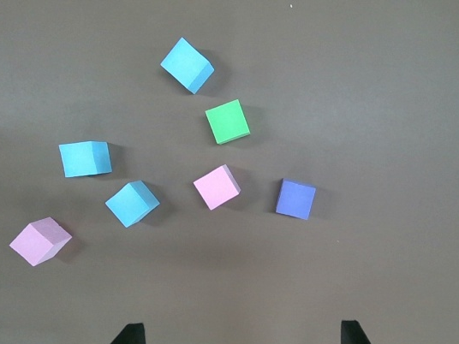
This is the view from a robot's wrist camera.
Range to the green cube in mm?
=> The green cube is at a depth of 578 millimeters.
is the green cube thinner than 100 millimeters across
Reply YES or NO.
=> YES.
